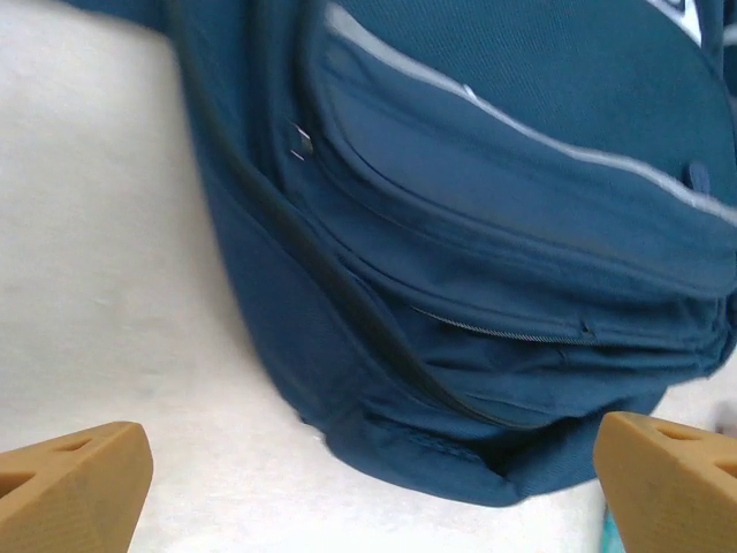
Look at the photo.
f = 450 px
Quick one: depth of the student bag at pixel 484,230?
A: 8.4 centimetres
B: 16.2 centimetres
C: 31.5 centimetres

B: 16.2 centimetres

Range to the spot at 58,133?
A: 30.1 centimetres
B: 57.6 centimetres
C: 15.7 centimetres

C: 15.7 centimetres

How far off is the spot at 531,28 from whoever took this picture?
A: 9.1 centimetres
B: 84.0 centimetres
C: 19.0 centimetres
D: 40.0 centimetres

C: 19.0 centimetres

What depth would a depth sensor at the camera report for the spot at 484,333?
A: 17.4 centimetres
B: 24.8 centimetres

A: 17.4 centimetres

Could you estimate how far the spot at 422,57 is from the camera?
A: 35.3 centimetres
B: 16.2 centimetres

B: 16.2 centimetres

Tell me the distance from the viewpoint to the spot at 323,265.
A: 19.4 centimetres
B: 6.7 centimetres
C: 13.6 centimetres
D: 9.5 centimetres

C: 13.6 centimetres

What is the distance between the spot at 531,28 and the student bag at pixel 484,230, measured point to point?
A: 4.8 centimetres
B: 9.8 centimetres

B: 9.8 centimetres

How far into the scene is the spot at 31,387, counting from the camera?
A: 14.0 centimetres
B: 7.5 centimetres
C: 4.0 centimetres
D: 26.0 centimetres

A: 14.0 centimetres

